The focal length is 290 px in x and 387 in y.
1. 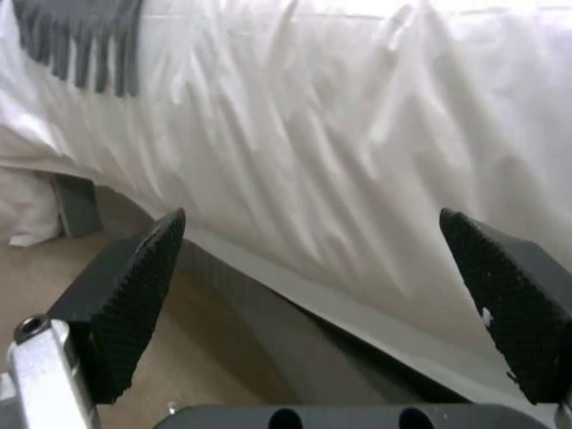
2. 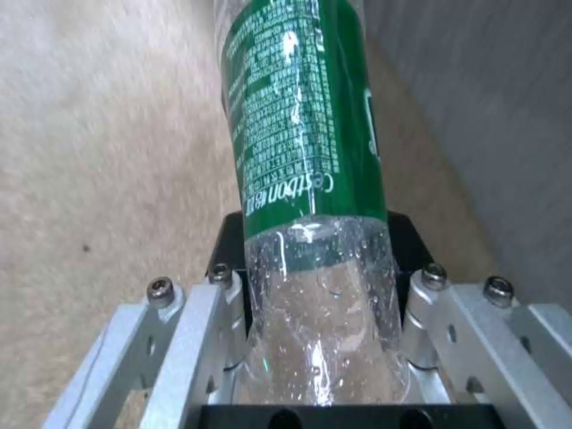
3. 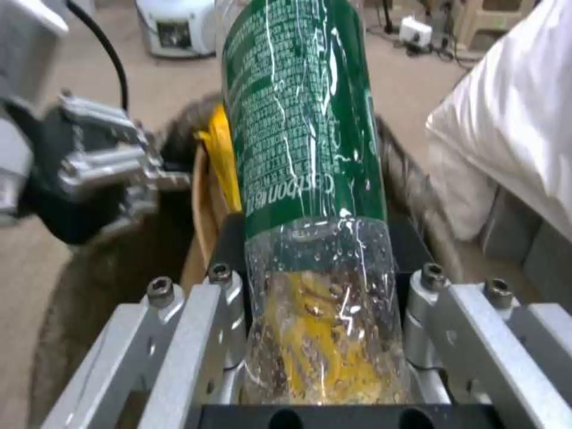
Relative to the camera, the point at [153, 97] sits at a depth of 51.6 inches.
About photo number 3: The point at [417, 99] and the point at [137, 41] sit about 63.0 inches from each other.
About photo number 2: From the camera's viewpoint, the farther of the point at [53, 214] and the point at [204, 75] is the point at [204, 75].
